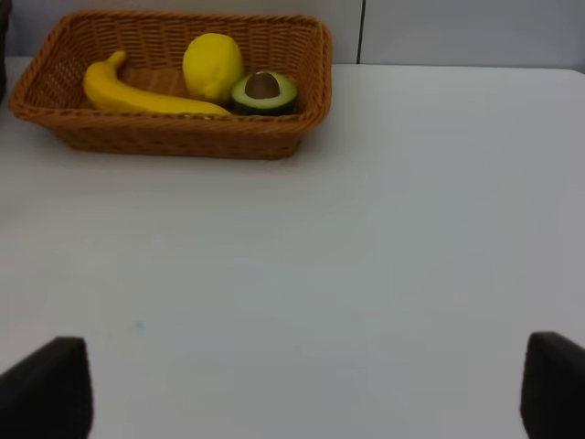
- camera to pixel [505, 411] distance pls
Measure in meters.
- 0.374 m
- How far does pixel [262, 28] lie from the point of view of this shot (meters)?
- 0.617 m
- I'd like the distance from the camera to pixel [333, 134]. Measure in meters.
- 0.580 m
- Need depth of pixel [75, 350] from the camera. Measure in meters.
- 0.110 m
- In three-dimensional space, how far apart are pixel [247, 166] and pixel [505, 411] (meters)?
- 0.312 m
